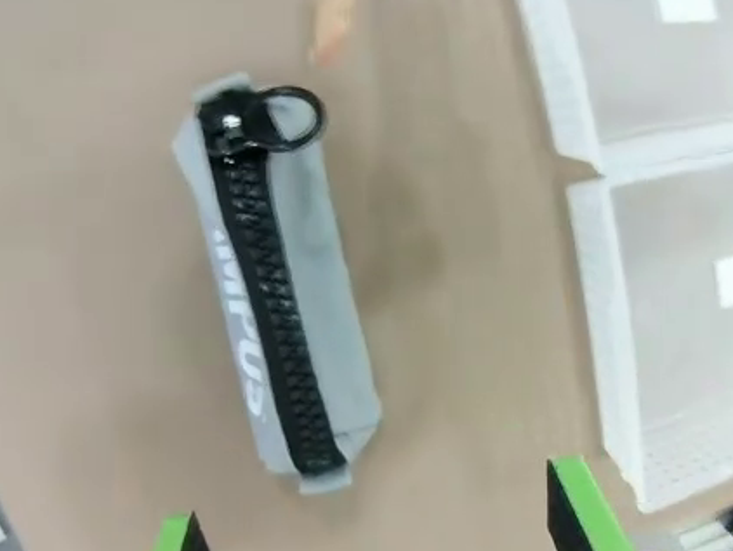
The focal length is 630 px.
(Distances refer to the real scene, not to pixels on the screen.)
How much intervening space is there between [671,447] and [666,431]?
1.9 centimetres

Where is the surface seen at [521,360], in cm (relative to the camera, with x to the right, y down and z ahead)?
(10.4, 5.6, 41.1)

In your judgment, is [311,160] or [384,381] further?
[384,381]

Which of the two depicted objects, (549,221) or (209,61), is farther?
(549,221)

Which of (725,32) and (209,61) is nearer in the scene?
(209,61)

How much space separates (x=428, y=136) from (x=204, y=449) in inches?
9.76

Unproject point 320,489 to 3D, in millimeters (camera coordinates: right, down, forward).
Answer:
(-26, 120, 341)

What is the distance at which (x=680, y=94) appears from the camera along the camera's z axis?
389 millimetres

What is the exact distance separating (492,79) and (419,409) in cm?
21.8

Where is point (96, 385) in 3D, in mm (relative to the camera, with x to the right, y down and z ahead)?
(-177, 70, 383)

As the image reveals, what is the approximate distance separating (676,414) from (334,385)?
26.2cm

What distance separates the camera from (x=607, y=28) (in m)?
0.377

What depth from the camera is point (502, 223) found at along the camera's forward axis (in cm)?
39.4

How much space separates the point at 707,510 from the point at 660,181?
28.0cm

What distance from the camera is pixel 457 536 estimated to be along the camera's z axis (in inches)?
16.89

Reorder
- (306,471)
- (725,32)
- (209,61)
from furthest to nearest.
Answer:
(725,32) → (209,61) → (306,471)

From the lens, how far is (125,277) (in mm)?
373

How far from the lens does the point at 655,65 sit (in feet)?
1.261

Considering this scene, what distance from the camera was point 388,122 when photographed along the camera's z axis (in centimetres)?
37.6

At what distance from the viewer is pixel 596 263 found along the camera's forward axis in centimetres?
36.4

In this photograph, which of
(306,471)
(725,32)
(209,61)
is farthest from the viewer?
(725,32)

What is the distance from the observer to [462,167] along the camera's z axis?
386mm

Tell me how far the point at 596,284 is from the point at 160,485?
1.037ft
